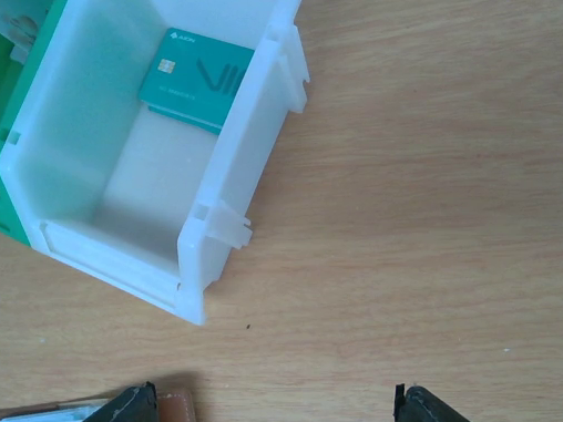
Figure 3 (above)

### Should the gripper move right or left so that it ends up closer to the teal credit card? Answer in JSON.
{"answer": "left"}

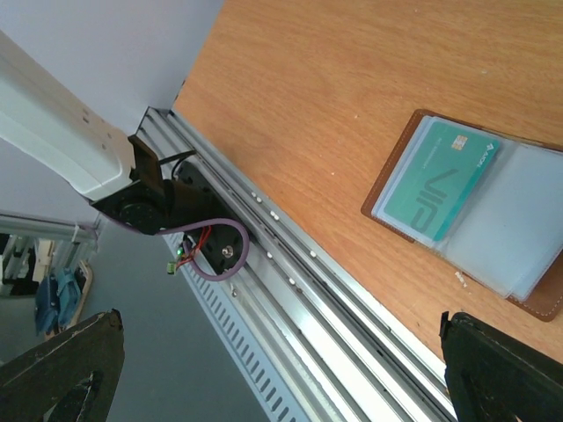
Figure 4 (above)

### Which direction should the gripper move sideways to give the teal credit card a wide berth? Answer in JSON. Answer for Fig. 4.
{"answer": "left"}

